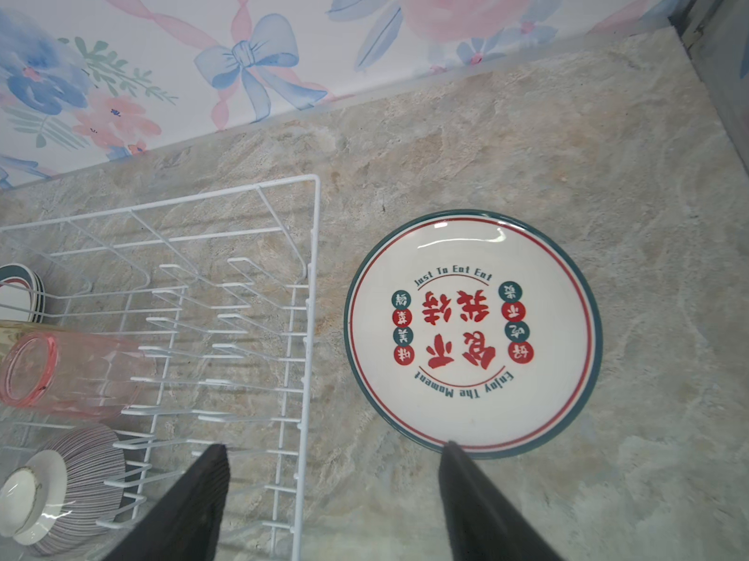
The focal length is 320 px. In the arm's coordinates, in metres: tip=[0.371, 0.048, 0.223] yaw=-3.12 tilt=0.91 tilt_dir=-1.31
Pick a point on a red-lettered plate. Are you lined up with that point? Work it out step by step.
Red-lettered plate: pixel (474, 323)
Where the gripper would land if lowered vertically: (398, 439)
Gap right in the image ≈ 0.076 m
Gap up in the image ≈ 0.088 m
Image right, in the arm's axes = (cos(yaw), sin(yaw)) = (cos(-3.12), sin(-3.12)) = (-1.000, -0.022)
Image up, in the arm's axes = (-sin(yaw), cos(yaw)) = (0.022, -1.000)
Move = gap right × image right + gap up × image up = 0.076 × (-1.000, -0.022) + 0.088 × (0.022, -1.000) = (-0.074, -0.090) m
Target = tip + move = (0.371, 0.048) + (-0.074, -0.090) = (0.297, -0.042) m
Length of the move = √((-0.074)² + (-0.090)²) = 0.117 m
Lined up (within 0.02 m)? 0.117 ≥ 0.02, so no
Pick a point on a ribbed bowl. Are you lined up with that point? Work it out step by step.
Ribbed bowl: pixel (95, 462)
Where the gripper would land if lowered vertically: (398, 439)
Gap right in the image ≈ -0.283 m
Gap up in the image ≈ -0.017 m
Image right, in the arm's axes = (cos(yaw), sin(yaw)) = (cos(-3.12), sin(-3.12)) = (-1.000, -0.022)
Image up, in the arm's axes = (-sin(yaw), cos(yaw)) = (0.022, -1.000)
Move = gap right × image right + gap up × image up = -0.283 × (-1.000, -0.022) + (-0.017) × (0.022, -1.000) = (0.283, 0.023) m
Target = tip + move = (0.371, 0.048) + (0.283, 0.023) = (0.654, 0.071) m
Length of the move = √(0.283² + 0.023²) = 0.284 m
Lined up (within 0.02 m)? 0.284 ≥ 0.02, so no
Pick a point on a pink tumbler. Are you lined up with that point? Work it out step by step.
Pink tumbler: pixel (67, 374)
Where the gripper would land if lowered vertically: (398, 439)
Gap right in the image ≈ -0.284 m
Gap up in the image ≈ 0.053 m
Image right, in the arm's axes = (cos(yaw), sin(yaw)) = (cos(-3.12), sin(-3.12)) = (-1.000, -0.022)
Image up, in the arm's axes = (-sin(yaw), cos(yaw)) = (0.022, -1.000)
Move = gap right × image right + gap up × image up = -0.284 × (-1.000, -0.022) + 0.053 × (0.022, -1.000) = (0.285, -0.047) m
Target = tip + move = (0.371, 0.048) + (0.285, -0.047) = (0.656, 0.001) m
Length of the move = √(0.285² + (-0.047)²) = 0.289 m
Lined up (within 0.02 m)? 0.289 ≥ 0.02, so no
